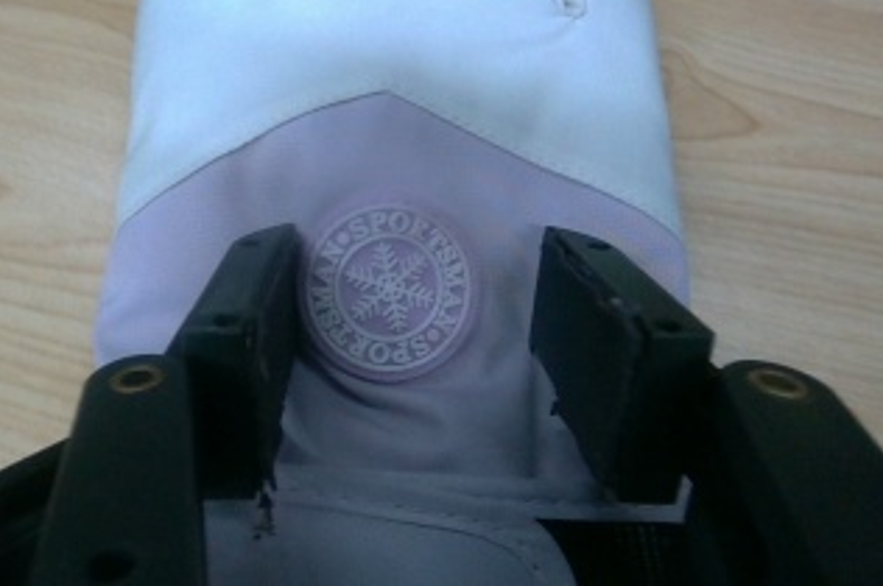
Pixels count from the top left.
1. How wide is the round embossed badge from the gripper's point of view?
A. 5.2 centimetres
B. 10.9 centimetres
C. 22.7 centimetres
D. 2.5 centimetres
D
2. Distance of the round embossed badge from the lens?
A. 45.5 centimetres
B. 26.5 centimetres
C. 8.9 centimetres
D. 15.4 centimetres
C
3. So how far is the white-backed glove at (400,90) from the round embossed badge at (389,272)?
A. 3.5 centimetres
B. 1.7 centimetres
C. 14.2 centimetres
D. 7.0 centimetres
A
